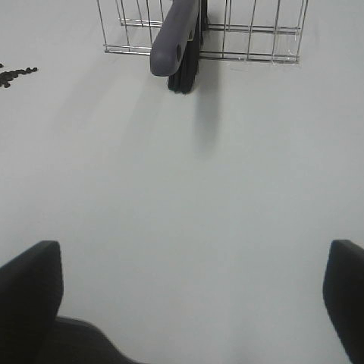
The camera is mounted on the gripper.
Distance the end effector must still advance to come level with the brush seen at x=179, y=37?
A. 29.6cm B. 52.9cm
A
